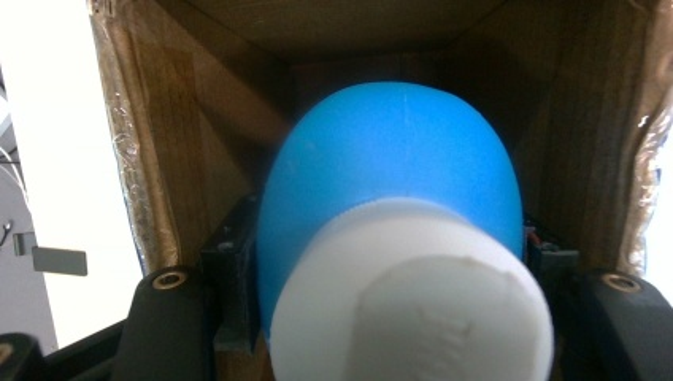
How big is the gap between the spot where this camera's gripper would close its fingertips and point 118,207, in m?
0.238

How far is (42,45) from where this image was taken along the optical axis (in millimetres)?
246

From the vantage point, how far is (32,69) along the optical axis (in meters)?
0.250

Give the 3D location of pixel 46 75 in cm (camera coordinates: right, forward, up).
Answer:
(-21.2, 25.0, 8.5)

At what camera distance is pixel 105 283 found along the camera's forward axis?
28.5 centimetres

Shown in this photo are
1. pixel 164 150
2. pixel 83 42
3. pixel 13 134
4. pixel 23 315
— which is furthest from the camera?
pixel 23 315

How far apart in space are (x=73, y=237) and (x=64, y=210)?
0.023m

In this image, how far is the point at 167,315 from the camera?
0.062 m

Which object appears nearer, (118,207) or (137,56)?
(137,56)

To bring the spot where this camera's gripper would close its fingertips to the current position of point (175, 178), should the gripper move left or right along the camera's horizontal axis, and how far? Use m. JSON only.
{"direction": "left", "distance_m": 0.046}

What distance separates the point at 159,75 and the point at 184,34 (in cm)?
1.8

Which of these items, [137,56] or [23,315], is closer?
[137,56]

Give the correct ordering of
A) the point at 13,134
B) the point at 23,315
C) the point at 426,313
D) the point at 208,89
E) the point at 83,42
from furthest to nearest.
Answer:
the point at 23,315
the point at 13,134
the point at 83,42
the point at 208,89
the point at 426,313

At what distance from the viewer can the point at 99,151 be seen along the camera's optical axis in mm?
259

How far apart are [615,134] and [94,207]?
1.050ft

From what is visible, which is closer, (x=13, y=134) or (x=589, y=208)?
(x=589, y=208)

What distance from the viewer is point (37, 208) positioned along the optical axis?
0.901 feet

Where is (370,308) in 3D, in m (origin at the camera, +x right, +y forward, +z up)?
(0.005, 0.052, -0.018)

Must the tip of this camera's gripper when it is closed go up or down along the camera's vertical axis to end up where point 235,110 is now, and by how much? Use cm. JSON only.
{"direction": "up", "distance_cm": 3.4}

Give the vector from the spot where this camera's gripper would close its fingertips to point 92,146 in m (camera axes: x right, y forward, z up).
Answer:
(-0.194, 0.145, 0.041)

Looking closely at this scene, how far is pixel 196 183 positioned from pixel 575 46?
9.6cm

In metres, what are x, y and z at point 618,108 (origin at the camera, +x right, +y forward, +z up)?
(0.054, 0.066, 0.016)

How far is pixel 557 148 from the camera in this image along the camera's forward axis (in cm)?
8.7

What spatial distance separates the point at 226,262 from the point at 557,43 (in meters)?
0.096

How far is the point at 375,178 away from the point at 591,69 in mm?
52

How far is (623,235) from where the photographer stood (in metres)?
0.067

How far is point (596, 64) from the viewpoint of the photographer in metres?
0.072
